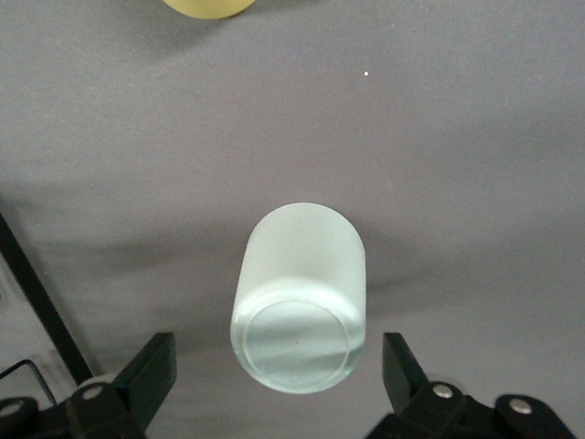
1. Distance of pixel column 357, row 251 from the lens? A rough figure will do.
19 centimeters
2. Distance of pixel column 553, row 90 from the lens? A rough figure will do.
19 centimeters
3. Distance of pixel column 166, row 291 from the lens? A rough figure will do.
23 centimeters
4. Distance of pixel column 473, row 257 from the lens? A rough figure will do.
22 centimeters
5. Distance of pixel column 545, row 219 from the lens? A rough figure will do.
21 centimeters
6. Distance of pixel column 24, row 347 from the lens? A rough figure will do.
25 centimeters
